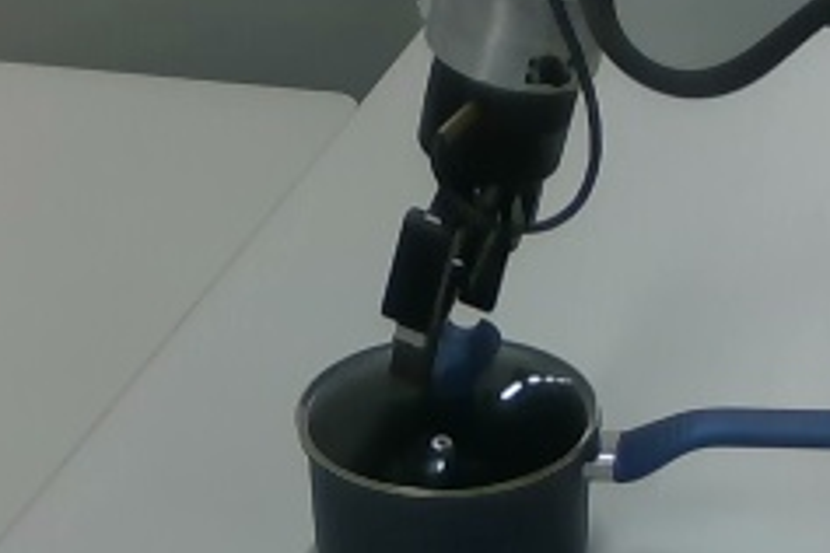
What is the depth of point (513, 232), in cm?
113.5
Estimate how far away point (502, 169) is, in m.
1.050
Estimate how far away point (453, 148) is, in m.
1.051
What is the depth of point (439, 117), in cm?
104.9
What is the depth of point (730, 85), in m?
0.907
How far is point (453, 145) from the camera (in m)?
1.050
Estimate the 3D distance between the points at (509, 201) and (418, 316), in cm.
8.8
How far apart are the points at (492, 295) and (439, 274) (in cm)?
13.2
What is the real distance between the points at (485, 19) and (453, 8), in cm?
1.9
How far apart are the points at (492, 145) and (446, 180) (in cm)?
3.2
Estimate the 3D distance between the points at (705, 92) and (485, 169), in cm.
15.7
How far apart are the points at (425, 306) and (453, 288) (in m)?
0.031
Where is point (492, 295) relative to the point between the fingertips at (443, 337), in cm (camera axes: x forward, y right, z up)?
2.3, 2.8, 2.6
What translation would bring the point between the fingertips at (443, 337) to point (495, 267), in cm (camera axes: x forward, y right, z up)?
1.3, 3.0, 4.0
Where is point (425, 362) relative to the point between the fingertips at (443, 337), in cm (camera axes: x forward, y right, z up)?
-4.8, -1.2, -1.8
